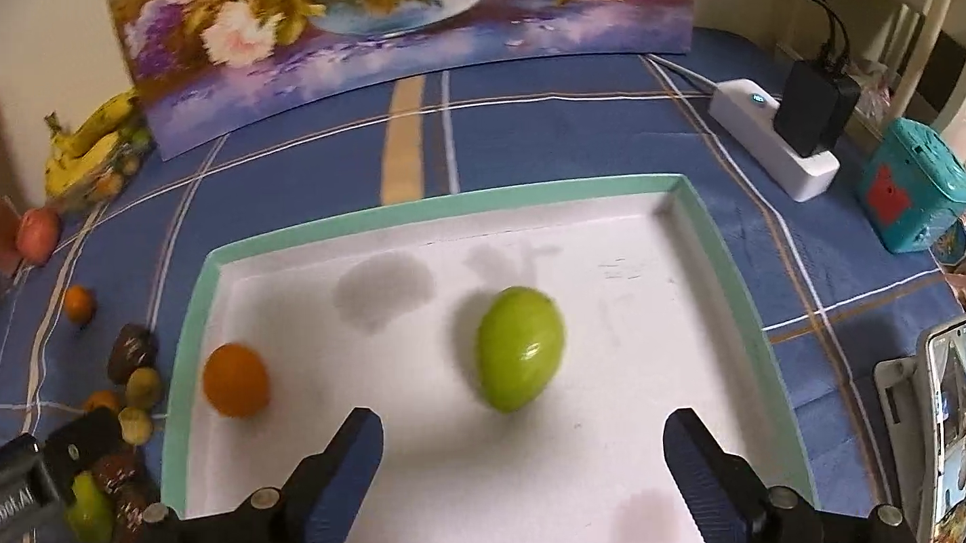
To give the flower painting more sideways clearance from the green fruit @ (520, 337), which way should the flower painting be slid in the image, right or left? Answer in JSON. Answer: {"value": "left"}
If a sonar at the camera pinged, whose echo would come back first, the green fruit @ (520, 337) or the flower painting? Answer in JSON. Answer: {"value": "the green fruit"}
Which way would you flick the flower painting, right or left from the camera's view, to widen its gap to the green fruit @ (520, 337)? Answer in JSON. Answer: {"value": "left"}
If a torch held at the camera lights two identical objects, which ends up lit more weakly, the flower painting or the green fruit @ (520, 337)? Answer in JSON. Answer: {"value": "the flower painting"}
